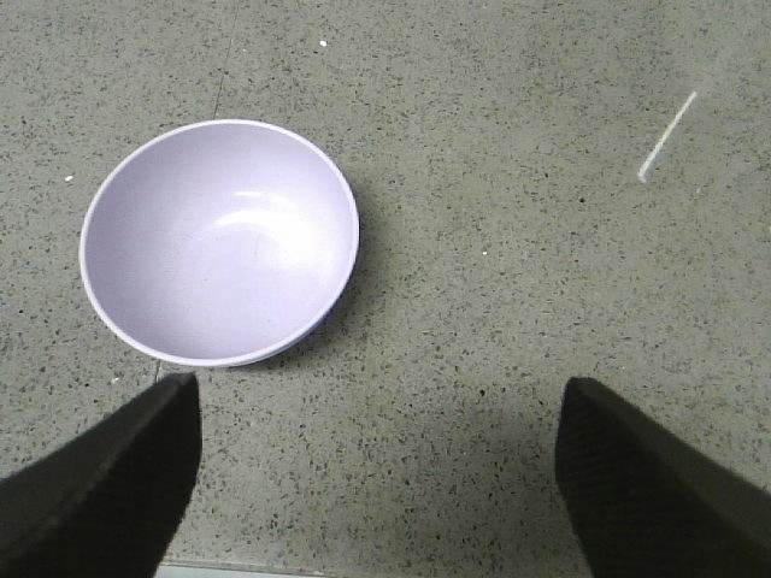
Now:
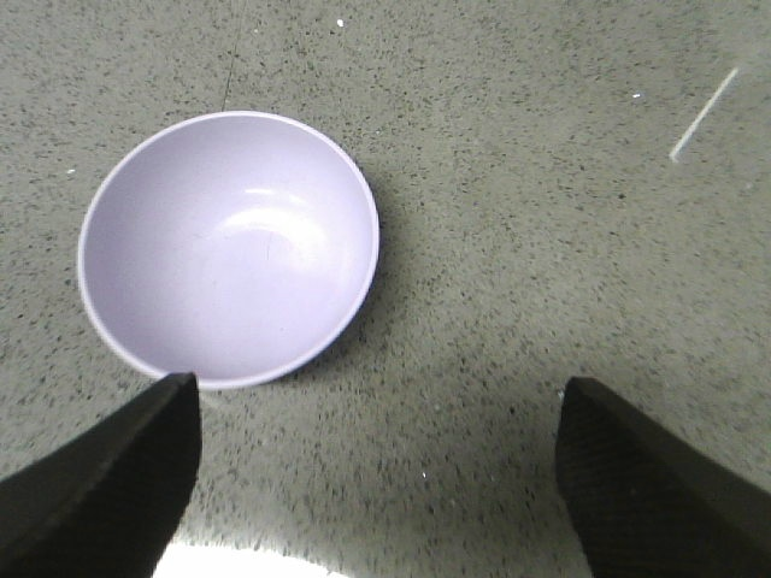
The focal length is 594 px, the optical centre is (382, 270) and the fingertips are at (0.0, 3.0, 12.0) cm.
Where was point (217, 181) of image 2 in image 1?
[208, 184]
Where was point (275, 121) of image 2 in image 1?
[263, 128]
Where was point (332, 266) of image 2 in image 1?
[315, 263]
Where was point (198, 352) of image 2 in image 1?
[189, 339]
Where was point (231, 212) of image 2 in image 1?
[222, 214]
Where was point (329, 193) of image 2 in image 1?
[313, 195]
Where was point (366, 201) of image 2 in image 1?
[348, 204]
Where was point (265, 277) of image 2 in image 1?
[253, 274]
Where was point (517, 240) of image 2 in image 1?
[487, 239]
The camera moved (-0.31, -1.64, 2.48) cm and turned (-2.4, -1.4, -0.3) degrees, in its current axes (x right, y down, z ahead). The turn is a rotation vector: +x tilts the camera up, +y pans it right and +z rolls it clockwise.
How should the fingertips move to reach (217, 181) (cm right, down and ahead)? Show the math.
In image 1: (208, 184)
Lens distortion: small
Corrected for the turn = (208, 184) rotated by (2.4, 1.4, 0.3) degrees = (223, 158)
Parallax in y = 158 − 181 = -23 px
Pixels from centre = 158 − 270 = -112 px
Depth = (focal length × move down − pixels from centre × move ahead) / parallax = (594 × (-1.64) − (-112) × 2.48) / (-23) = (-974.16 − (-277.76)) / (-23) = -696.4 / (-23) = 30.3 cm
Right of the camera = (x − centre x) × depth / focal length = (217 − 382) × 30.3 / 594 = -8.4 cm
Down from the camera = (y − centre y) × depth / focal length = (181 − 270) × 30.3 / 594 = -4.5 cm
Offset = (right, down, depth) − fingertips = (-8.4, -4.5, 30.3) − (0.0, 3.0, 12.0) = (-8.4, -7.5, 18.3) cm
Would closing now pinch that exact spot? no
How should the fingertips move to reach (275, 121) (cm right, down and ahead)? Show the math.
In image 1: (263, 128)
Lens distortion: small
Corrected for the turn = (263, 128) rotated by (2.4, 1.4, 0.3) degrees = (278, 102)
Parallax in y = 102 − 121 = -19 px
Pixels from centre = 102 − 270 = -168 px
Depth = (focal length × move down − pixels from centre × move ahead) / parallax = (594 × (-1.64) − (-168) × 2.48) / (-19) = (-974.16 − (-416.64)) / (-19) = -557.52 / (-19) = 29.3 cm
Right of the camera = (x − centre x) × depth / focal length = (275 − 382) × 29.3 / 594 = -5.3 cm
Down from the camera = (y − centre y) × depth / focal length = (121 − 270) × 29.3 / 594 = -7.3 cm
Offset = (right, down, depth) − fingertips = (-5.3, -7.3, 29.3) − (0.0, 3.0, 12.0) = (-5.3, -10.3, 17.3) cm
Would closing now pinch that exact spot? no
